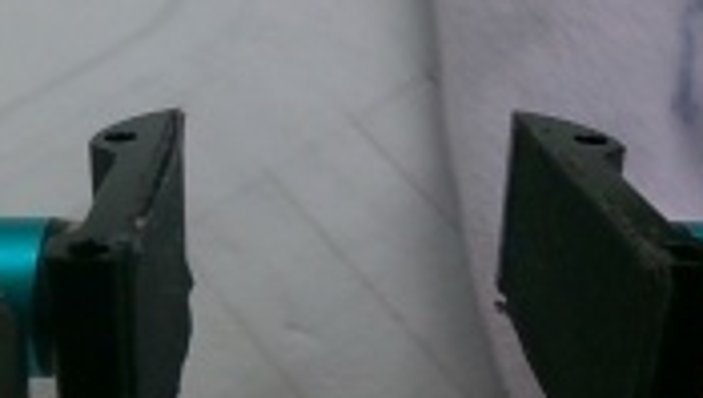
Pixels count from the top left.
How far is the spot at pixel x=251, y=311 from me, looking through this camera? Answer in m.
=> 0.127 m
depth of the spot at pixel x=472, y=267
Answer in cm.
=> 14.0 cm
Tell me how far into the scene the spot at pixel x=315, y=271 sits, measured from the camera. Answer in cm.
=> 13.3 cm
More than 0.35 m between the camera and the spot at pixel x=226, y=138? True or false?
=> False
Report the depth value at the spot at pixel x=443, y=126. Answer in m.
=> 0.152 m
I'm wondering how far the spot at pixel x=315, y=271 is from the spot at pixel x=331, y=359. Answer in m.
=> 0.014 m
